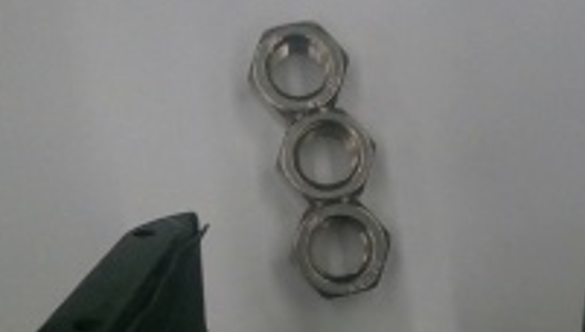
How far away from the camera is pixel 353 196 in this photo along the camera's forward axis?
5.67 inches

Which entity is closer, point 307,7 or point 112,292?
point 112,292

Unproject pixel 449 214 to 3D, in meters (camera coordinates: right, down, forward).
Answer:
(0.037, 0.011, 0.147)

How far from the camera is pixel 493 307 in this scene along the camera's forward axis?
5.69 inches

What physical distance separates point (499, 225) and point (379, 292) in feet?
0.107

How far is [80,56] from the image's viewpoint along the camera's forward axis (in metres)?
0.153

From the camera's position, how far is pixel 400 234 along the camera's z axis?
5.78 inches

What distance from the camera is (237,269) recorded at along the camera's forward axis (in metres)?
0.146

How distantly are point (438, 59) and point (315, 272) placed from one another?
5.8 cm

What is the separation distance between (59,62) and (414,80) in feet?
0.272

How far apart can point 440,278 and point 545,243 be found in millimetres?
27

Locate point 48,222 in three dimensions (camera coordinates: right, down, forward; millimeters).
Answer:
(-56, 13, 148)

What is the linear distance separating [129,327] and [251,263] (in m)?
0.077

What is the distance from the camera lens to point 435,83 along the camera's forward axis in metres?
0.151

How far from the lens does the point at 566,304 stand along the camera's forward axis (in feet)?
0.473

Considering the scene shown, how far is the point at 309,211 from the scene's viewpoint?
5.71 inches

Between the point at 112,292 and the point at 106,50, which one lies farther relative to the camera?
the point at 106,50

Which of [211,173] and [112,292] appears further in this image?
[211,173]

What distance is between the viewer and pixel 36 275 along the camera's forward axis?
0.147 metres

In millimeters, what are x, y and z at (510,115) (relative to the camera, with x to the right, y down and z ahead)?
(53, -12, 150)

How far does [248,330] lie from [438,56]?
7.9 cm
